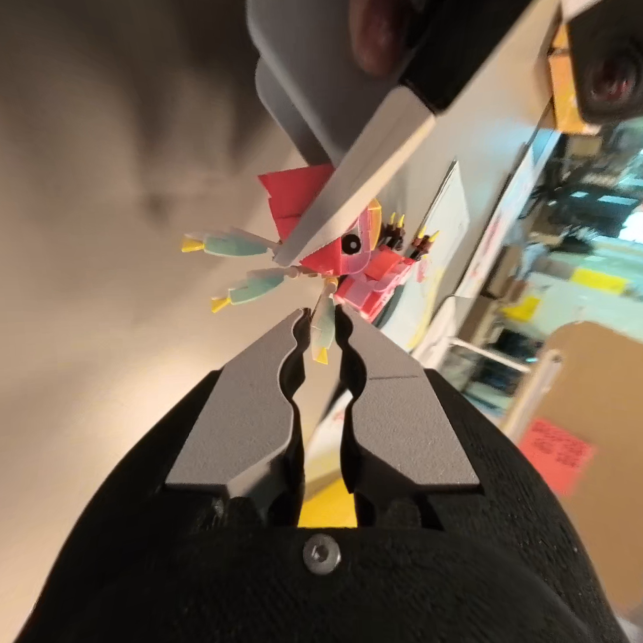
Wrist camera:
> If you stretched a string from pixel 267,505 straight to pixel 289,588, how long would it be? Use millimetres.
29 millimetres
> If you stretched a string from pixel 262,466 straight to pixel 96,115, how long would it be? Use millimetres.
124 millimetres
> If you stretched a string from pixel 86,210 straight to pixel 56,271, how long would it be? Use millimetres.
25 millimetres
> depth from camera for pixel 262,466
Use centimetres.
6.6 centimetres
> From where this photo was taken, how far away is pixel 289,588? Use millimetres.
44 millimetres
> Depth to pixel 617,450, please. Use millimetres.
405 millimetres
